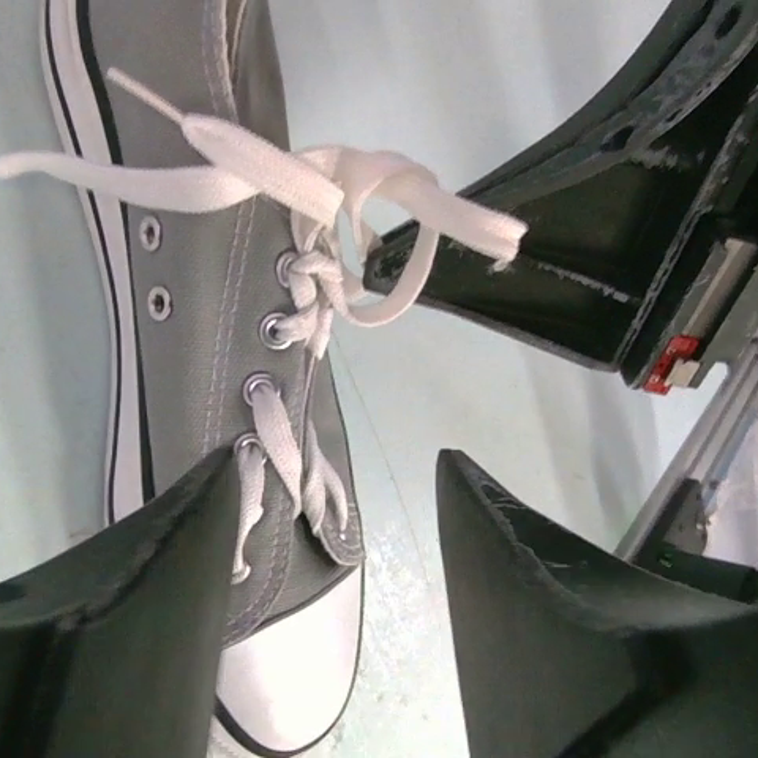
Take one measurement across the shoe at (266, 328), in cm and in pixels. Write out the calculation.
Actual size ≈ 12.3 cm
Edge pixels: (113, 406), (494, 213)
Size in pixels = sqrt((494 - 113)^2 + (406 - 213)^2) = 427 px
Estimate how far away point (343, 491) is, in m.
0.220
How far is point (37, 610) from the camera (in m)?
0.065
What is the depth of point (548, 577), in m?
0.078
